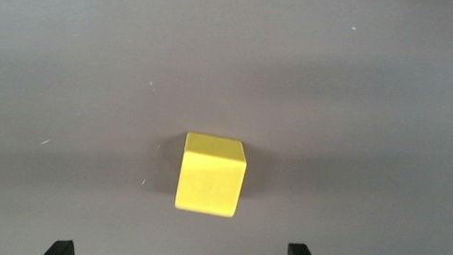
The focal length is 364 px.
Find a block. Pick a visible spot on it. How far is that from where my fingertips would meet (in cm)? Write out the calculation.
Where the fingertips would meet: pixel (184, 252), depth ≈ 16.4 cm
Block: pixel (211, 174), depth ≈ 28.4 cm
Forward = object depth − fingertip depth = 28.4 − 16.4 = 12.0 cm
Right of the fingertips ≈ 1.3 cm
Down from the fingertips ≈ -1.8 cm
Distance = √(forward² + right² + down²) = √(12.0² + 1.3² + (-1.8)²) = 12.2 cm
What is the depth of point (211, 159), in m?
0.281
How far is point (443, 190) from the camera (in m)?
0.340
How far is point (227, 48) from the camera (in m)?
0.302
